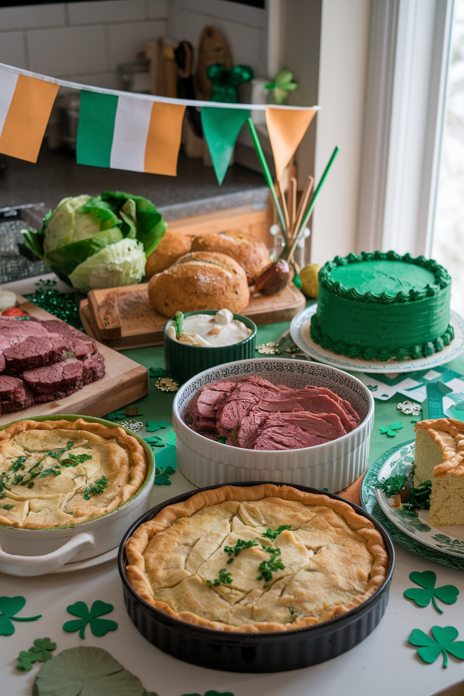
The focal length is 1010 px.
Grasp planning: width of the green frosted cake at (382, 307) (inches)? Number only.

6.8

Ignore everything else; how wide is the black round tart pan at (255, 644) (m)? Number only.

0.222

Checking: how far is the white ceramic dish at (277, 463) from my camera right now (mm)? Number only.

1053

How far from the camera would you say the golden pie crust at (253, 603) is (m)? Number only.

0.925

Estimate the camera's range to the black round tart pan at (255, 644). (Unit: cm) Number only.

89.0

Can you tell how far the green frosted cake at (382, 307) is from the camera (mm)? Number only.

1309

